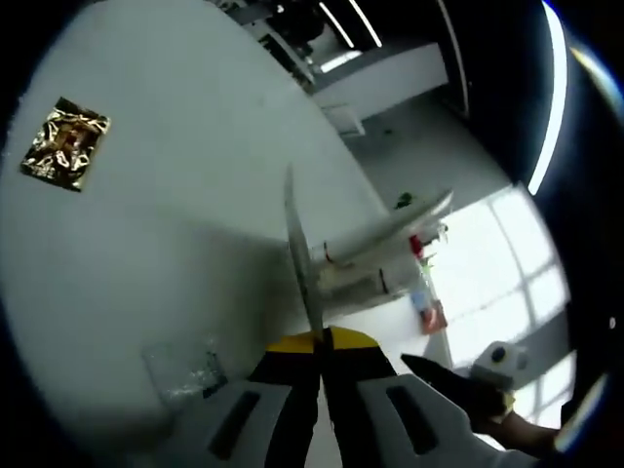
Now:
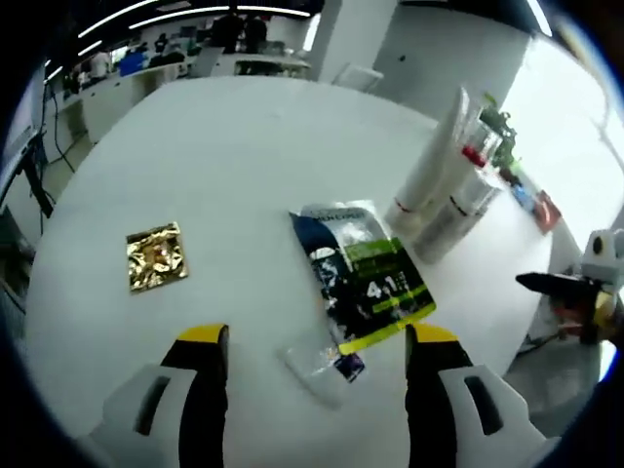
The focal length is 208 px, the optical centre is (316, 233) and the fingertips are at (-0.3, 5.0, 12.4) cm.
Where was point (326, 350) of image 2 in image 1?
[196, 373]
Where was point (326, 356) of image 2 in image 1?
[195, 379]
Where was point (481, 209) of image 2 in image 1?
[400, 293]
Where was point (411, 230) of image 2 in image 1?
[319, 278]
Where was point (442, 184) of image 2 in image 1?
[372, 255]
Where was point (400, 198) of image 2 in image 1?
[328, 245]
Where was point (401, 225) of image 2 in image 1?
[315, 269]
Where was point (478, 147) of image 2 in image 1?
[424, 242]
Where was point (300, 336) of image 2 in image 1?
[171, 343]
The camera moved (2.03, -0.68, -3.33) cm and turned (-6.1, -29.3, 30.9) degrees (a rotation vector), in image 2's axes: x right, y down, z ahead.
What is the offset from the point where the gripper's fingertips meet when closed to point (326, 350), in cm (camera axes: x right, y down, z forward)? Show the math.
Match in image 1: (196, 373)
Lens distortion: too large to triangulate
Depth by eye ≈ 14.3 cm
Right of the camera ≈ 0.8 cm
Down from the camera ≈ 9.2 cm
Offset = (right, down, depth) - fingertips = (0.8, 9.2, 14.3) - (-0.3, 5.0, 12.4) = (1.1, 4.2, 1.9) cm
Between the fingers? no
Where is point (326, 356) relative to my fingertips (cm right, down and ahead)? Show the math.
Match in image 1: (195, 379)
Lens distortion: too large to triangulate
Depth by eye ≈ 14.0 cm
Right of the camera ≈ 0.7 cm
Down from the camera ≈ 9.5 cm
Offset = (right, down, depth) - fingertips = (0.7, 9.5, 14.0) - (-0.3, 5.0, 12.4) = (1.0, 4.5, 1.6) cm
Between the fingers? no
